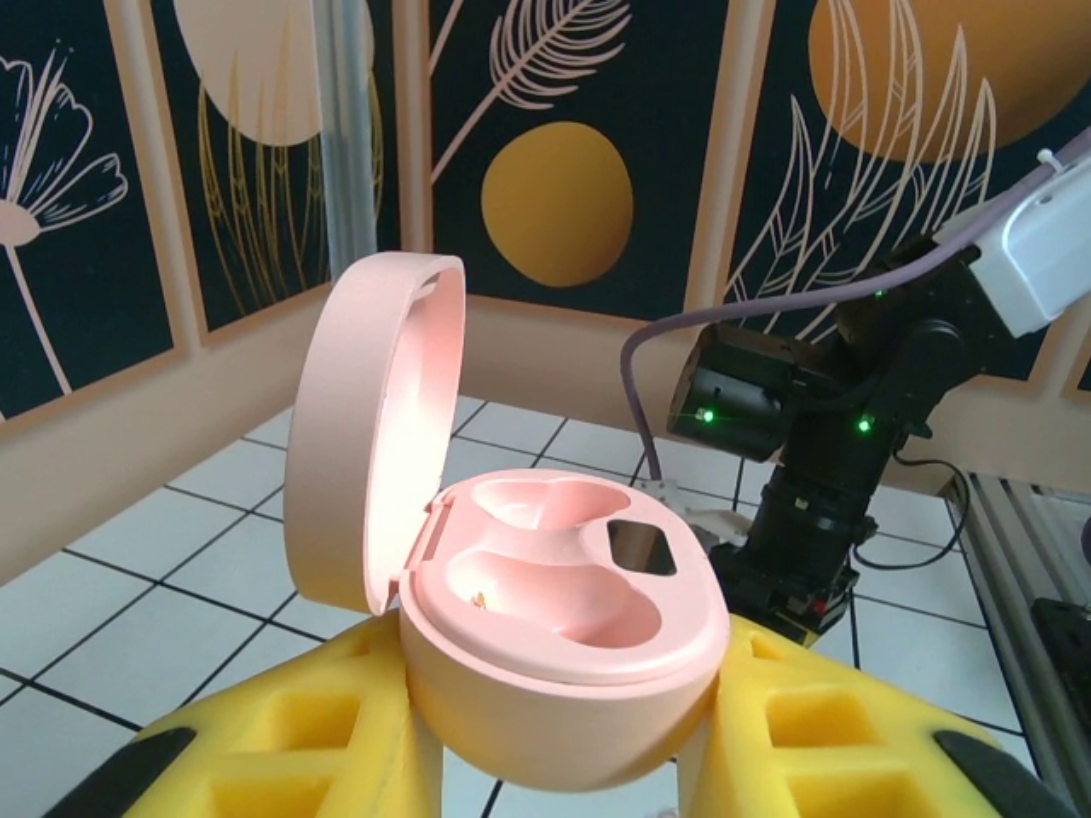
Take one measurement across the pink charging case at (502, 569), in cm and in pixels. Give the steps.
Physical size ≈ 6.5 cm
Edge pixels: (311, 346), (666, 760)
Apparent size = √((666 − 311)² + (760 − 346)²) = 545 px
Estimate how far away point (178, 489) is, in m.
0.61
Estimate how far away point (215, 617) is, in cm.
47.7
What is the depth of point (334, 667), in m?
0.07
